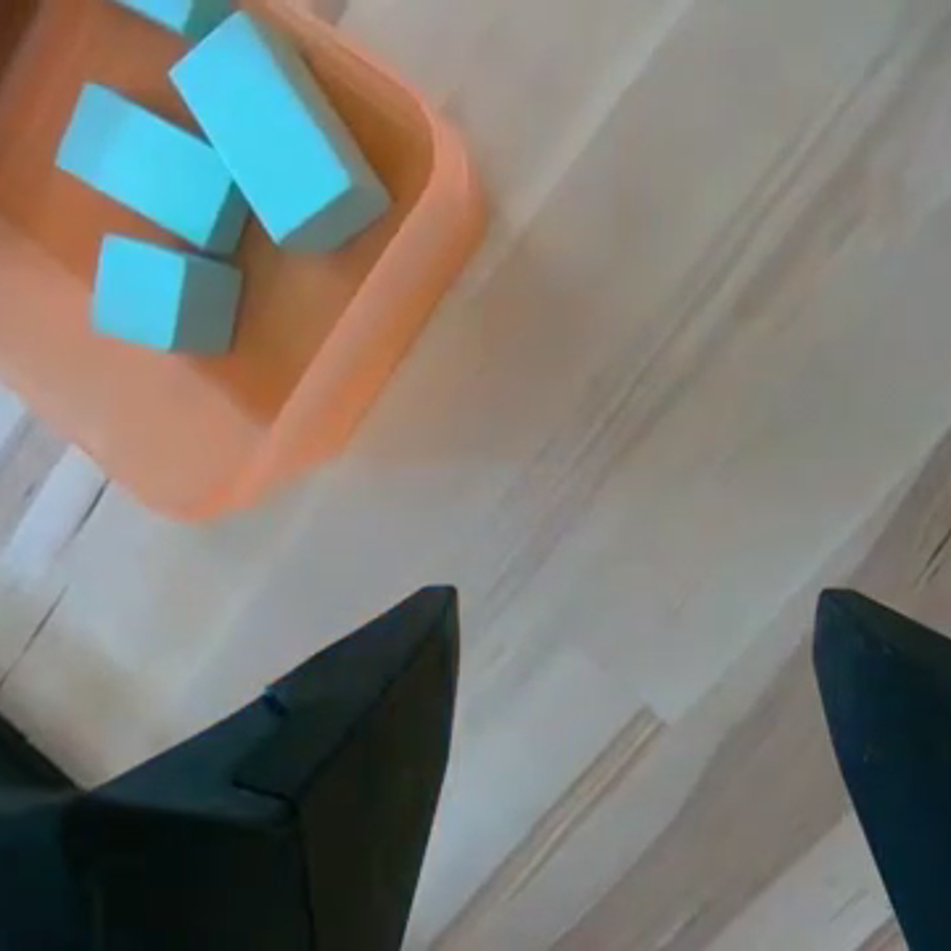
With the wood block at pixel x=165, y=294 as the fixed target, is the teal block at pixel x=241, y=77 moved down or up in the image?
down

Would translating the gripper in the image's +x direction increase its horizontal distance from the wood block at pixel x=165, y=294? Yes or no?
yes

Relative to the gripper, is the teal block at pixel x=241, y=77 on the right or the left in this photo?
left

